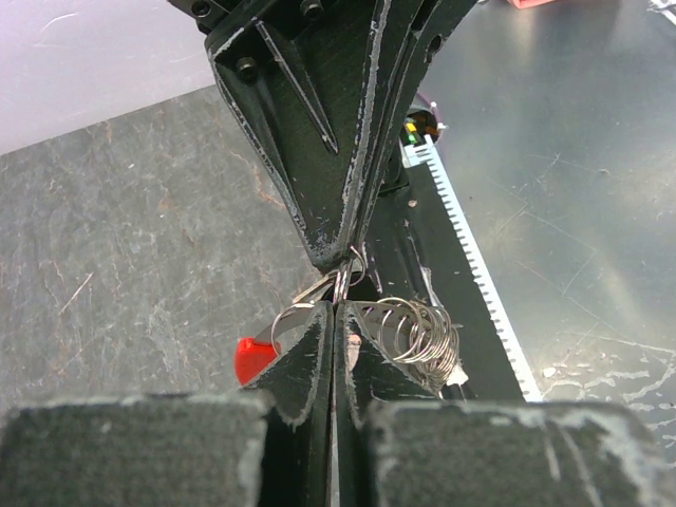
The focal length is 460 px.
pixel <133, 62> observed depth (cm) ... 79.8
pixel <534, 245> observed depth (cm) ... 49.9
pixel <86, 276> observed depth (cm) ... 63.2
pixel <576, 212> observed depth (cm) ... 50.8
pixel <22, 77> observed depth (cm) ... 78.5
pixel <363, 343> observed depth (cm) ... 10.4
